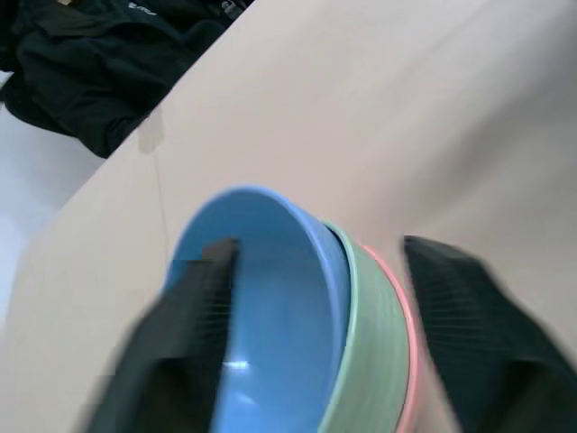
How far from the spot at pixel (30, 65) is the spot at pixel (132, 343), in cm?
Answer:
93.3 centimetres.
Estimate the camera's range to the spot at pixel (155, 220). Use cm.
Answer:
43.4 centimetres.
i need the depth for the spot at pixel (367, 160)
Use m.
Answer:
0.272 metres.
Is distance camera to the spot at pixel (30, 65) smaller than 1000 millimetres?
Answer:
Yes.
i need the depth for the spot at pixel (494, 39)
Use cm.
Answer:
24.6 centimetres.
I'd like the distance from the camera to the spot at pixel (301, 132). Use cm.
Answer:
33.0 centimetres.
